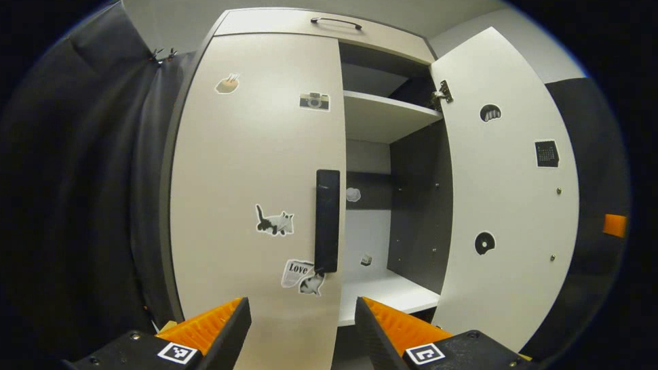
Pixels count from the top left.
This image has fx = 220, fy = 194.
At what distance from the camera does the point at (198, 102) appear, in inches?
Approximately 10 inches
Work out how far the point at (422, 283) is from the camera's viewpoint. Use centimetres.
Approximately 43 centimetres
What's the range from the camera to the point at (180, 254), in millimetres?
Approximately 225 millimetres
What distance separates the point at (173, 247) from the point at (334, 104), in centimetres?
Approximately 33 centimetres
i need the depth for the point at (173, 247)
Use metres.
Approximately 0.22 metres
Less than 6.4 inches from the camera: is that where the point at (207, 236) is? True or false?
False
